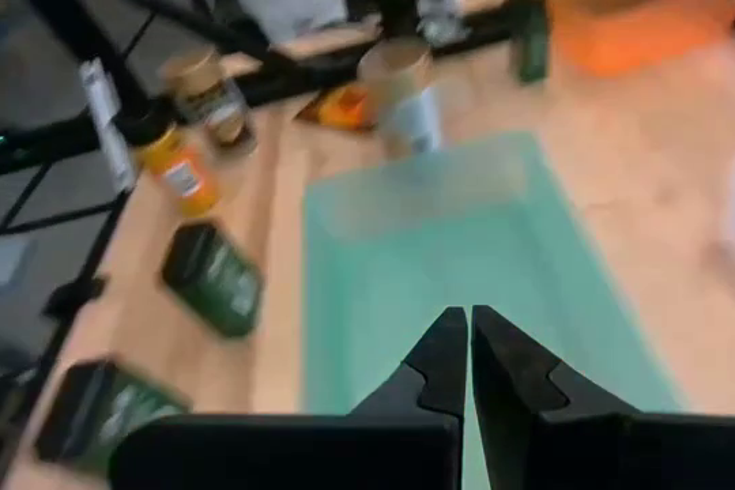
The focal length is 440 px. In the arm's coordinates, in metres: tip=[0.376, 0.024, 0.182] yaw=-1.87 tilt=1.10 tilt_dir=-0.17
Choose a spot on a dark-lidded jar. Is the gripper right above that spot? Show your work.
Dark-lidded jar: at (211, 276)
Going straight down, the gripper lands: below the image
Error right in the image ≈ -0.195 m
Error up in the image ≈ 0.131 m
Image right, in the arm's axes = (cos(yaw), sin(yaw)) = (cos(-1.87), sin(-1.87)) = (-0.295, -0.956)
Image up, in the arm's axes = (-sin(yaw), cos(yaw)) = (0.956, -0.295)
Move = error right × image right + error up × image up = -0.195 × (-0.295, -0.956) + 0.131 × (0.956, -0.295) = (0.183, 0.148) m
Goal = tip + move = (0.376, 0.024) + (0.183, 0.148) = (0.559, 0.172) m
Length of the move = √(0.183² + 0.148²) = 0.235 m
Lined up (within 0.02 m)? 0.235 ≥ 0.02, so no
